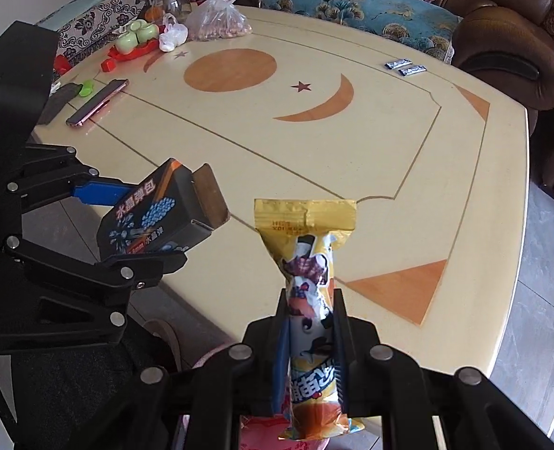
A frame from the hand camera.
Measured from the camera, the farther of point [163, 108] and point [123, 178] is point [163, 108].
Of point [407, 271] and point [124, 306], the camera is farther from point [407, 271].
For point [552, 176] versus point [516, 116], the deeper object is point [552, 176].
Looking through the camera, point [398, 336] is about 27.7 cm away.
